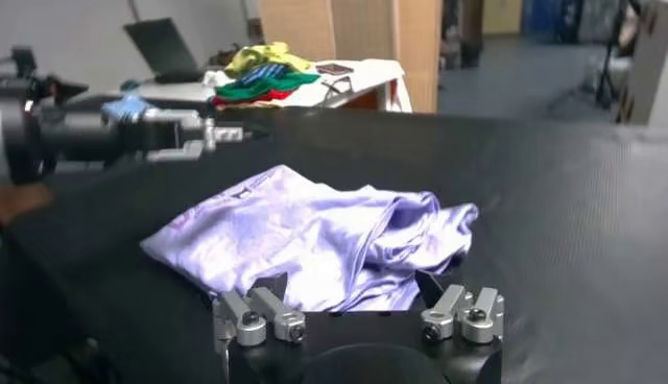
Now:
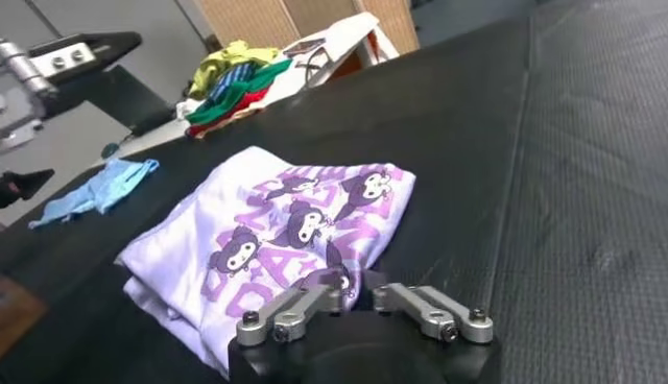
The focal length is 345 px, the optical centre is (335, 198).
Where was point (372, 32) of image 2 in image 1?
[395, 80]
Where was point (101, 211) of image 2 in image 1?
hidden
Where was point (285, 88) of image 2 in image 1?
[305, 97]
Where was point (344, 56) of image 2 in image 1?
[364, 91]
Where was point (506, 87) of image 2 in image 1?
[457, 164]
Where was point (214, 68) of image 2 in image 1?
[254, 58]
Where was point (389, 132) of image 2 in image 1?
[369, 164]
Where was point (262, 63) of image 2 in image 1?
[294, 69]
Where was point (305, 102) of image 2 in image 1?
[318, 117]
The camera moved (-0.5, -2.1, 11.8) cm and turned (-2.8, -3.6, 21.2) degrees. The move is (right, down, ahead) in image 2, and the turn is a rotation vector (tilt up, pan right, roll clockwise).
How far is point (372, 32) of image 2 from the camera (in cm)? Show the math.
In image 1: (395, 80)
Lens distortion: small
With the camera's turn undone = (395, 80) rotated by (2.8, 3.6, -21.2) degrees = (367, 42)
Disparity in y = 42 - 32 = 10 px
Pixels from centre = 42 - 198 = -156 px
Depth = (focal length · move down - pixels from centre · move ahead) / disparity = (345 · (-2.1) - (-156) · 11.8) / 10 = (-724.5 - (-1840.8)) / 10 = 1116.3 / 10 = 111.6 cm
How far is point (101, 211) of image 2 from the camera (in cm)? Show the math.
In image 1: hidden, so can't triangulate
Depth ≈ 75.9 cm
